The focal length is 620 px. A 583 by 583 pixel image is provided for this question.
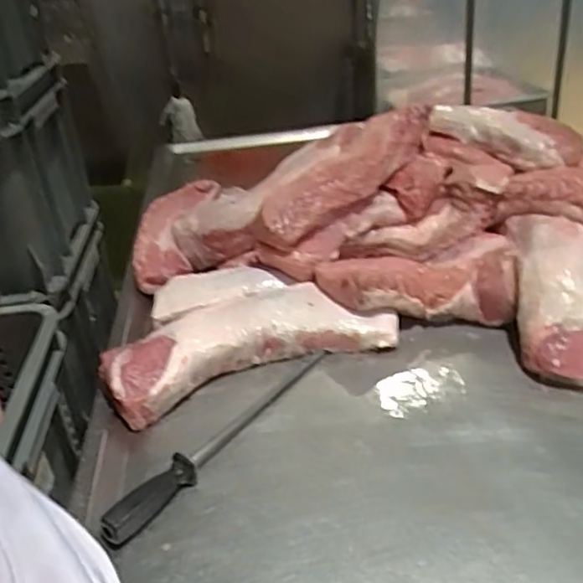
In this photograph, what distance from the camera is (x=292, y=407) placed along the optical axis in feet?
2.75

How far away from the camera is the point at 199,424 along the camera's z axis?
2.671ft

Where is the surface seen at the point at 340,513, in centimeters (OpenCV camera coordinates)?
(5.4, 24.6, 68.5)

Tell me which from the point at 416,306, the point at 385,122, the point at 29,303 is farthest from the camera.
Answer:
the point at 385,122

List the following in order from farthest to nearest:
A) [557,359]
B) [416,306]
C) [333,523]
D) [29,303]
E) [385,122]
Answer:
1. [385,122]
2. [416,306]
3. [557,359]
4. [29,303]
5. [333,523]

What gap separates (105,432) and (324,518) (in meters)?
0.30

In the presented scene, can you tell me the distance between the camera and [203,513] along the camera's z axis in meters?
0.69

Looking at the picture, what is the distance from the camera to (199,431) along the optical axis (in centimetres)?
79.9

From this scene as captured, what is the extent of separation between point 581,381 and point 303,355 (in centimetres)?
38.7

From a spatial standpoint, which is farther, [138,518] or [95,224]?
[95,224]

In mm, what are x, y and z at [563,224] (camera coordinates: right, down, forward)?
(428, -105, 975)

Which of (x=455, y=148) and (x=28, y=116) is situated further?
(x=455, y=148)

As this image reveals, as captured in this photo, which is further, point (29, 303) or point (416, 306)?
point (416, 306)

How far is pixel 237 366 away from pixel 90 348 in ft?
0.69

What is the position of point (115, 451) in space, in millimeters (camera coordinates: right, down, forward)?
(-226, 204, 794)

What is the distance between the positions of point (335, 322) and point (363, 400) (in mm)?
136

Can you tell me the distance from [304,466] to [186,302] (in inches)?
14.22

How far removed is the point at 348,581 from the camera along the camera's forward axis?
0.62 m

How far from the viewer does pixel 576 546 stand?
63.1cm

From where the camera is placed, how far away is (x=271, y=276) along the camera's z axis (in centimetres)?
101.9

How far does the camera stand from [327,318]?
93.8 centimetres

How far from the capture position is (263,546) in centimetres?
65.4

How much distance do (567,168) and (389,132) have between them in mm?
331
